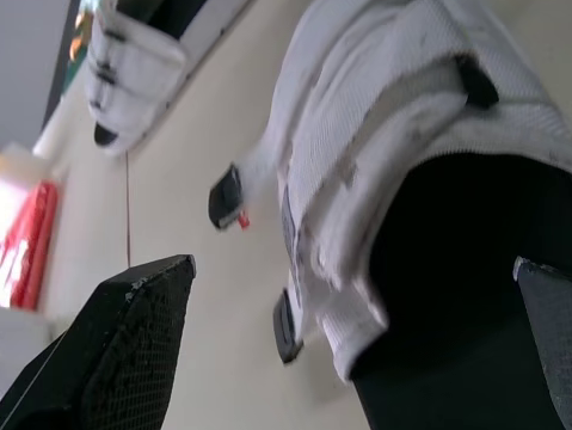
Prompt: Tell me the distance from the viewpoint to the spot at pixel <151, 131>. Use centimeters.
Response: Close to 42.4 cm.

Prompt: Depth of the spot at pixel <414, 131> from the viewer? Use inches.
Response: The depth is 4.2 in.

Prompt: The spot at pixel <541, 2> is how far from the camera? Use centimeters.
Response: Its depth is about 16.9 cm.

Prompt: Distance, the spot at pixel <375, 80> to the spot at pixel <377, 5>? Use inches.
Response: approx 1.7 in

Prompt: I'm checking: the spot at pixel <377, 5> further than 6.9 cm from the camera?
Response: Yes

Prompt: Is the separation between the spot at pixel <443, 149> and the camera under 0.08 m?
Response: No

